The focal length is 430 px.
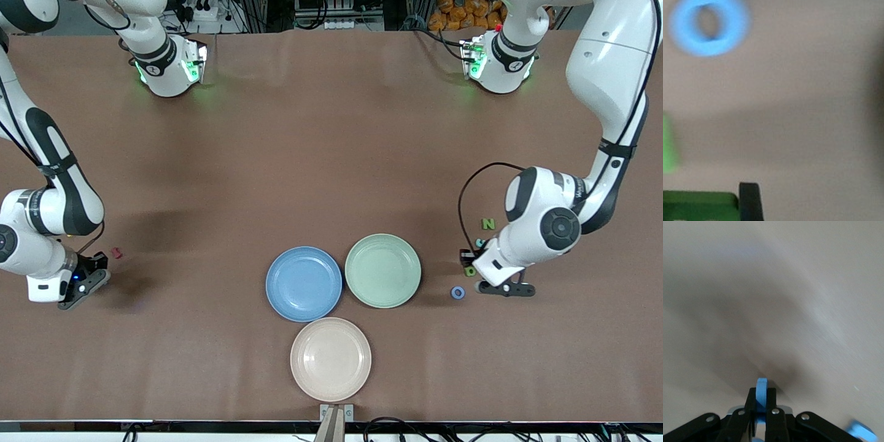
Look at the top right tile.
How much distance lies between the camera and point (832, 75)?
0.766 feet

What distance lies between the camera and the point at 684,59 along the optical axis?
0.214 meters

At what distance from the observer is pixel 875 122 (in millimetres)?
247

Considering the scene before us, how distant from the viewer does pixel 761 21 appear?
0.710 ft

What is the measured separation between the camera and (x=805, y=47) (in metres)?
0.226

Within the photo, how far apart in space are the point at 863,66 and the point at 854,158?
0.052 m

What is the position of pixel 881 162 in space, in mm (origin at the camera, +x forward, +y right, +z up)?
(256, 60, -28)

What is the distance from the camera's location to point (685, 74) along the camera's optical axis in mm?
217

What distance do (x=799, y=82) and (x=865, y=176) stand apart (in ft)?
0.225

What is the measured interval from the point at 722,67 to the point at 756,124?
3.7cm

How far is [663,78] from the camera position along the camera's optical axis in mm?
215

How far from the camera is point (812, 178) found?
0.250m

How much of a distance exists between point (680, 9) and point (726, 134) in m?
0.072

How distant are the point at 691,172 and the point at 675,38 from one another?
0.241 feet

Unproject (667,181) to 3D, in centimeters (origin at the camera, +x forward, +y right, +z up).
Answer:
(23.3, -5.7, -3.8)

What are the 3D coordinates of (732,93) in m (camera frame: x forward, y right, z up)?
(0.225, -0.022, 0.009)

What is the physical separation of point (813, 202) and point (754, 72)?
0.274 ft

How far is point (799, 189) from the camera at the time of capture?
0.821ft
